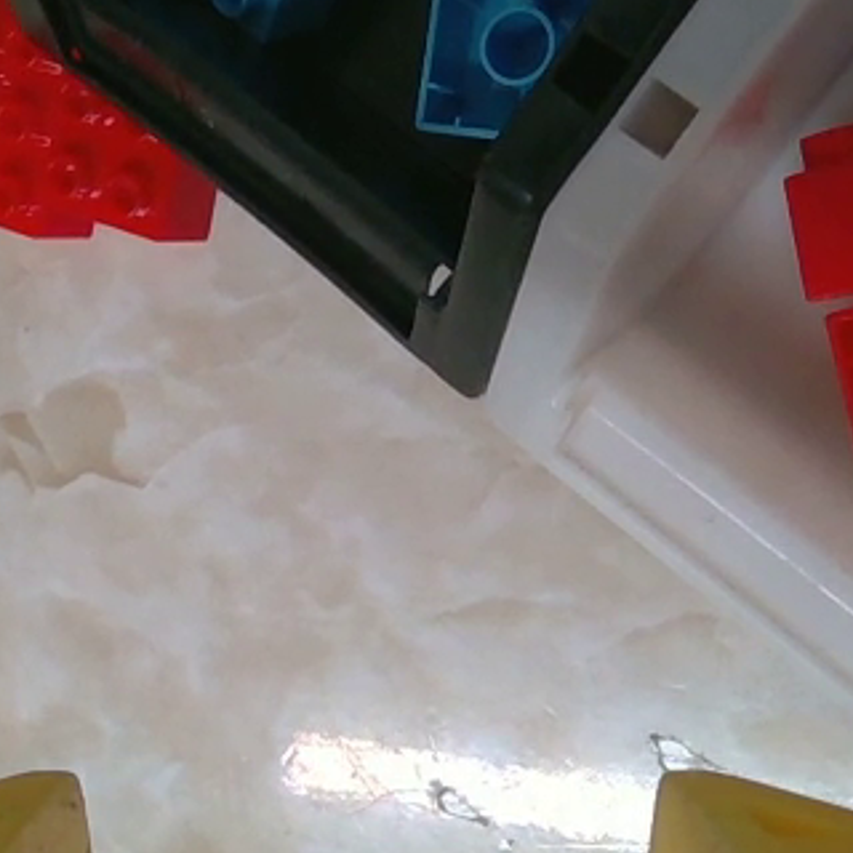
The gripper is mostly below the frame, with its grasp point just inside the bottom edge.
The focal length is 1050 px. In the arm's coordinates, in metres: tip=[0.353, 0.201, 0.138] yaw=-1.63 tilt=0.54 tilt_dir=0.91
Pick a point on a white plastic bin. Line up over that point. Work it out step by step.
White plastic bin: pixel (787, 571)
Going straight down, the gripper lands at: (618, 549)
Offset right in the picture ≈ 0.028 m
Offset up in the picture ≈ 0.004 m
Picture right, in the arm's axes = (cos(yaw), sin(yaw)) = (cos(-1.63), sin(-1.63)) = (-0.059, -0.998)
Picture up, in the arm's axes = (-sin(yaw), cos(yaw)) = (0.998, -0.059)
Move = offset right * picture right + offset up * picture up = 0.028 * (-0.059, -0.998) + 0.004 * (0.998, -0.059) = (0.002, -0.028) m
Target = tip + move = (0.353, 0.201) + (0.002, -0.028) = (0.355, 0.173) m
Distance to move = sqrt(0.002^2 + (-0.028)^2) = 0.028 m
Lined up before the move (within 0.02 m)? 0.028 >= 0.02, so no
